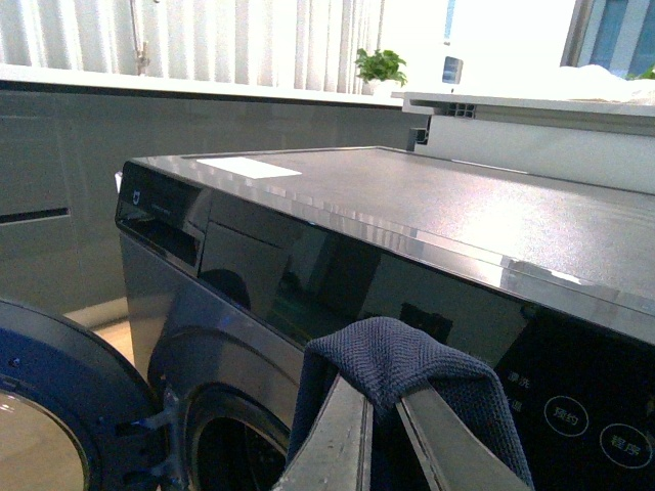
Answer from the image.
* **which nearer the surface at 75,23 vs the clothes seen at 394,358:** clothes seen at 394,358
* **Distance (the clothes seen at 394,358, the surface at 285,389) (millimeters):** 292
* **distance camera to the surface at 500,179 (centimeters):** 60.0
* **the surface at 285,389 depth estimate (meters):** 0.354
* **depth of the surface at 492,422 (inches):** 3.4
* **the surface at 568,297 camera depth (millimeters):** 207
